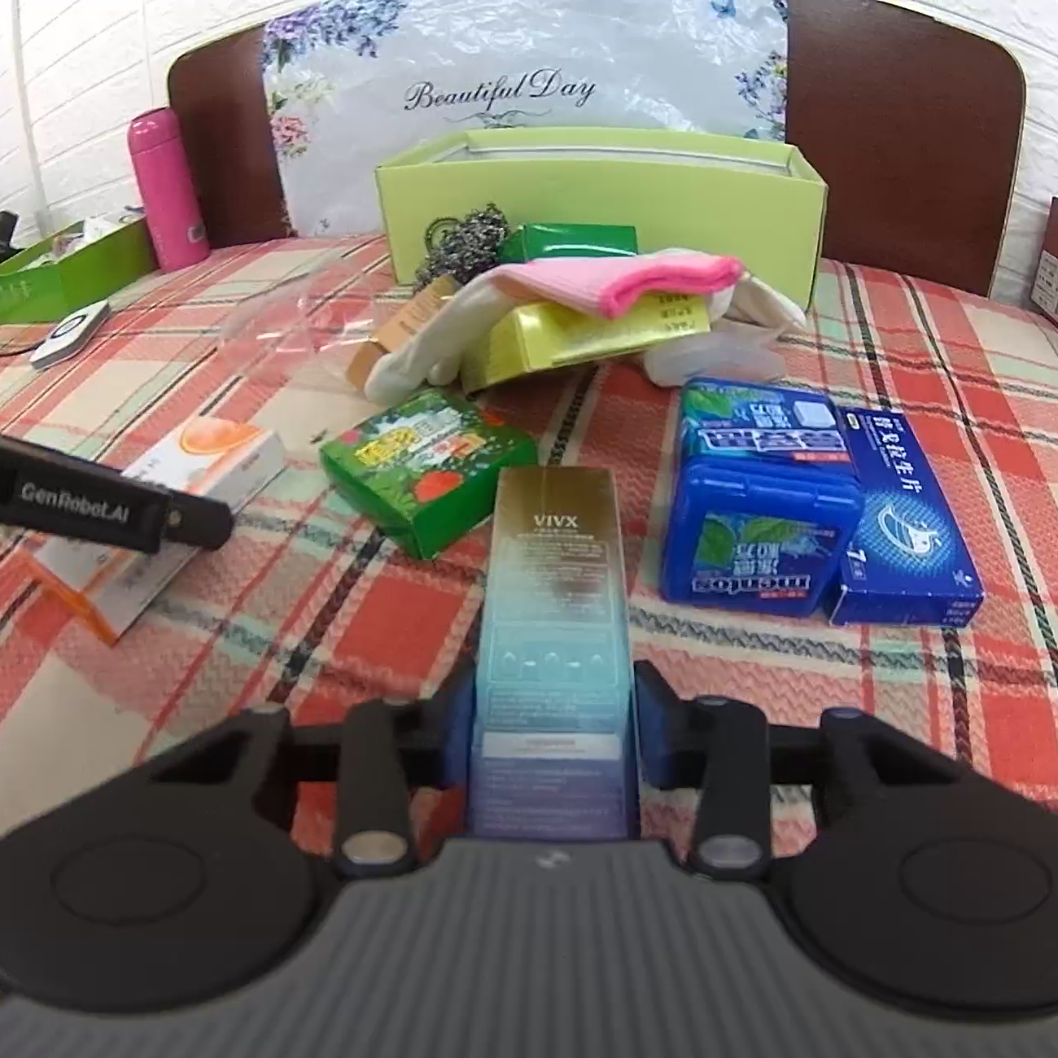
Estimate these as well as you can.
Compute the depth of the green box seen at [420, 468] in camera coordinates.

roughly 0.211 m

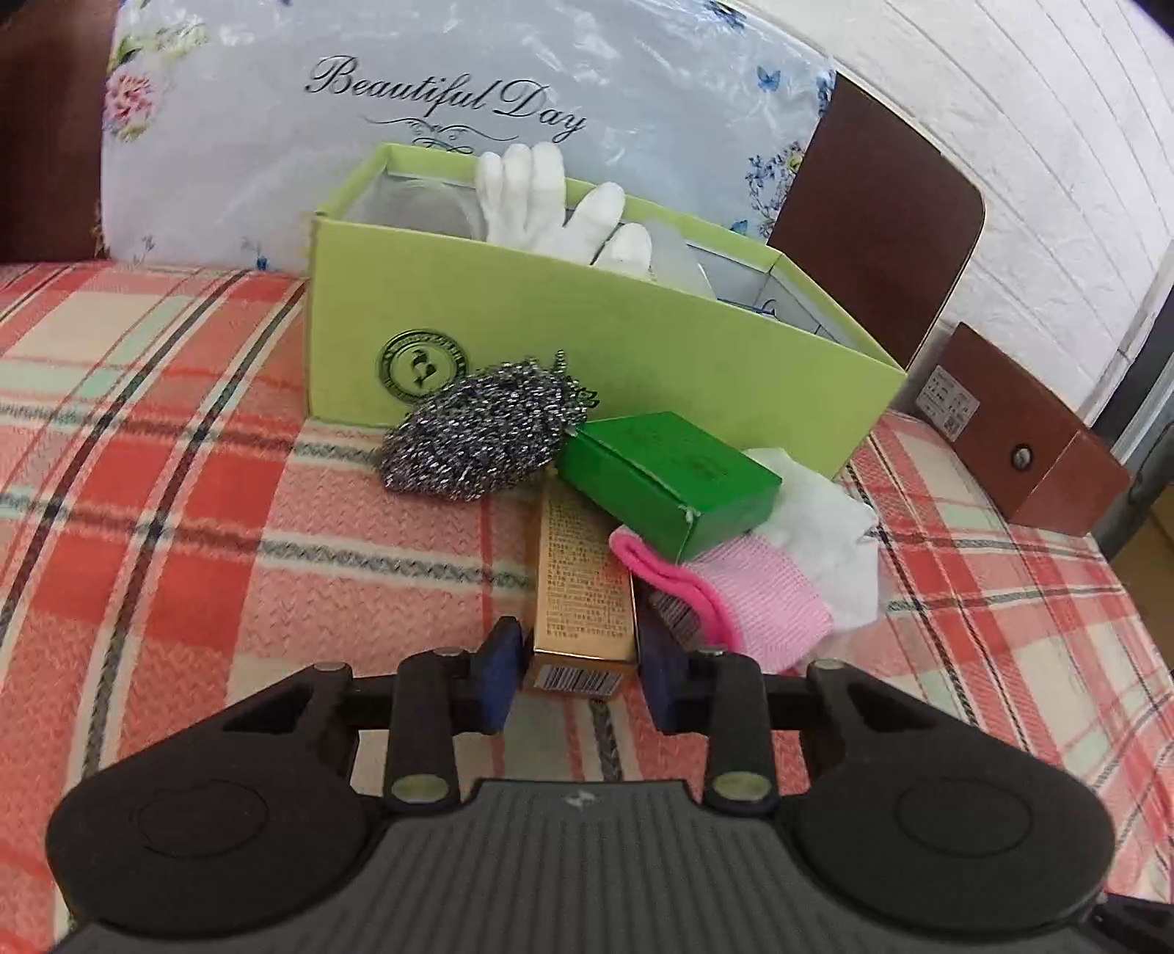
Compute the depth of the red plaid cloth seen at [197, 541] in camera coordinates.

roughly 0.151 m

